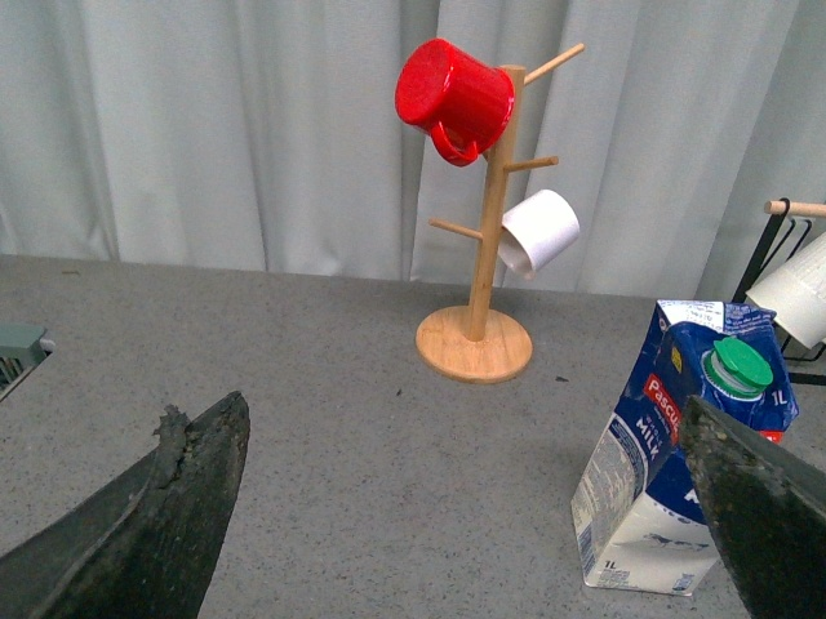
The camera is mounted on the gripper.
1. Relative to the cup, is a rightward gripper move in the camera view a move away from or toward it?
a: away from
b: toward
b
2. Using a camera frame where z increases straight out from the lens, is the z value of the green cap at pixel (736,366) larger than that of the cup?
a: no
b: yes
a
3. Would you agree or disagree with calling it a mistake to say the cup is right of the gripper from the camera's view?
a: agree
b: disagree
b
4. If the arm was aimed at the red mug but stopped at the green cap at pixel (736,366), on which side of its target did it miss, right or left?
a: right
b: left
a
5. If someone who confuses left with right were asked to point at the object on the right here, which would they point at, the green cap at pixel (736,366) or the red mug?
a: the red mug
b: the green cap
a
